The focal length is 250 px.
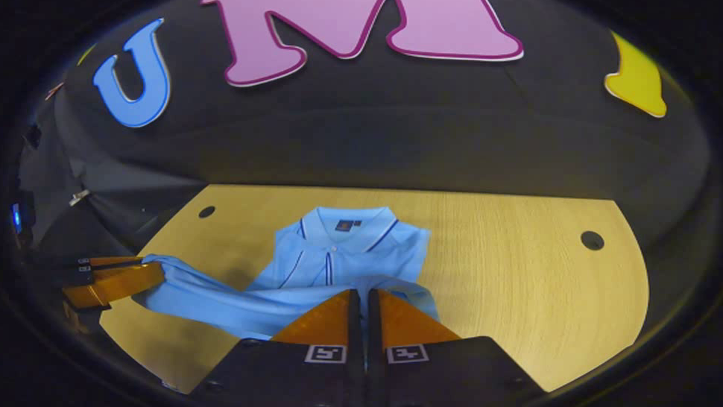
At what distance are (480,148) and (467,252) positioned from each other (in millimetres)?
209

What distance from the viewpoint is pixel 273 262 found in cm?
40.9

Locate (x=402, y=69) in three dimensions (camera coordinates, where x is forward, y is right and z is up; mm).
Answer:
(282, 58, 213)

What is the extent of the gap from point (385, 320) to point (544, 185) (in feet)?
1.640

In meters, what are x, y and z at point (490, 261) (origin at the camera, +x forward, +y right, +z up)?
(0.346, 0.216, -0.111)

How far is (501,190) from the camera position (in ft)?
1.491

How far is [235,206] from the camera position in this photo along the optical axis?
1.963ft

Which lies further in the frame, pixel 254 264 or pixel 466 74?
pixel 254 264

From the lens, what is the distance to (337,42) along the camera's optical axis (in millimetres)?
259

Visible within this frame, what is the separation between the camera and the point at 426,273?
0.353m

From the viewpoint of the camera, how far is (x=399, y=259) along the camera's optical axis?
1.236 feet

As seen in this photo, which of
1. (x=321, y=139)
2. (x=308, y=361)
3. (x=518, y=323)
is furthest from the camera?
(x=321, y=139)

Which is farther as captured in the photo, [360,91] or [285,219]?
[285,219]

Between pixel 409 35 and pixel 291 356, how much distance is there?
360 mm

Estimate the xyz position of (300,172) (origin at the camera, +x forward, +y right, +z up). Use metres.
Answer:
(0.546, -0.146, 0.083)

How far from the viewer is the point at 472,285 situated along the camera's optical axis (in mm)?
317

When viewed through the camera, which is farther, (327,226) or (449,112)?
(327,226)

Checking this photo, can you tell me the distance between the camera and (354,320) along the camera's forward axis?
0.342 feet

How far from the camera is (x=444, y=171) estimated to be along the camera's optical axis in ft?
1.469

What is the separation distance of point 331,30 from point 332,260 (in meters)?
0.407

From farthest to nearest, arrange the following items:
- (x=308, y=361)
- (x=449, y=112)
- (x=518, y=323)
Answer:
(x=449, y=112) → (x=518, y=323) → (x=308, y=361)

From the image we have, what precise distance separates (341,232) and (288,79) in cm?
32.5

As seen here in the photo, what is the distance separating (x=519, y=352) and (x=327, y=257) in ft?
1.171
